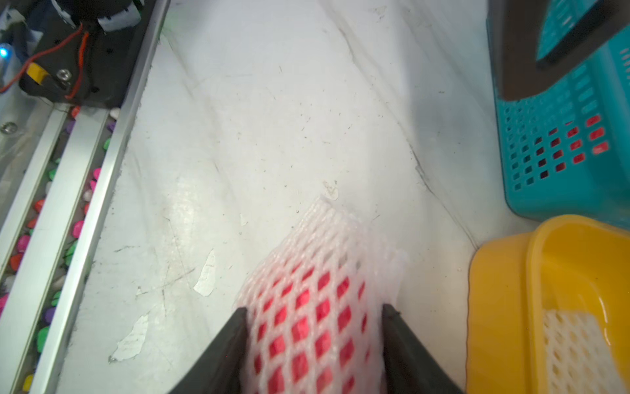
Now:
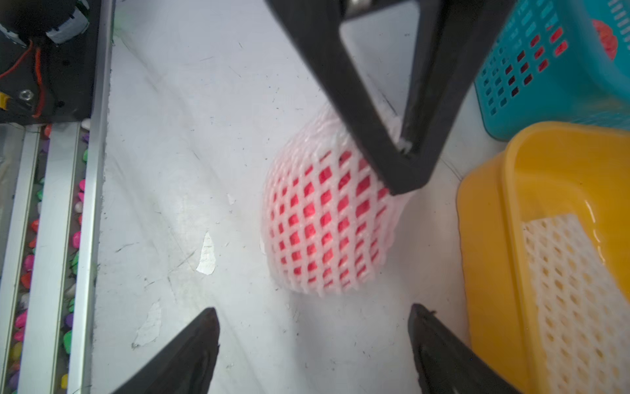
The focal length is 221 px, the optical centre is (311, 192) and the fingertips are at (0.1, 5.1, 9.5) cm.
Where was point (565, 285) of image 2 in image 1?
[578, 392]
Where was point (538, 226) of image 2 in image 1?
[553, 319]
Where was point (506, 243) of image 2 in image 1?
[523, 335]
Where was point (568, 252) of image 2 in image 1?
[585, 357]
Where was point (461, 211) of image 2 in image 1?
[474, 283]
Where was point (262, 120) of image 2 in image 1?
[289, 146]
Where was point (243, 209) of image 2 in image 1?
[253, 233]
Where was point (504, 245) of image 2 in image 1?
[520, 337]
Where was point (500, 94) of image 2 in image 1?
[527, 171]
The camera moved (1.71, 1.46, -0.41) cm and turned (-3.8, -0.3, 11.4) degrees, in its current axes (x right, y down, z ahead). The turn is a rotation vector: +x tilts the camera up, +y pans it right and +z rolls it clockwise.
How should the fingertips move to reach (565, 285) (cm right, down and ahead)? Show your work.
In image 1: (578, 392)
Lens distortion: small
With the camera's turn undone = (578, 392) rotated by (3.8, 0.3, -11.4) degrees = (600, 315)
Shift in x = 600 - 565 = 35 px
Pixels from centre = 600 - 311 = 289 px
Depth = (focal length · move right - pixels from centre · move ahead) / shift = (221 · 1.71 - 289 · (-0.41)) / 35 = (377.91 - (-118.49)) / 35 = 496.4 / 35 = 14.2 cm
Right of the camera ≈ 16.4 cm
Down from the camera ≈ 5.6 cm
From the fingertips = (right, down, depth) - fingertips = (16.4, 5.6, 14.2) - (0.1, 5.1, 9.5) = (16.3, 0.5, 4.7) cm
Would closing now pinch that exact spot? no
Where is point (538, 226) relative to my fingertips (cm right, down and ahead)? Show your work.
In image 1: (553, 319)
Lens distortion: small
With the camera's turn undone = (553, 319) rotated by (3.8, 0.3, -11.4) degrees = (567, 252)
Shift in x = 567 - 538 = 29 px
Pixels from centre = 567 - 311 = 256 px
Depth = (focal length · move right - pixels from centre · move ahead) / shift = (221 · 1.71 - 256 · (-0.41)) / 29 = (377.91 - (-104.96)) / 29 = 482.87 / 29 = 16.7 cm
Right of the camera ≈ 17.2 cm
Down from the camera ≈ 2.4 cm
From the fingertips = (right, down, depth) - fingertips = (17.2, 2.4, 16.7) - (0.1, 5.1, 9.5) = (17.1, -2.7, 7.2) cm
Would closing now pinch that exact spot? no
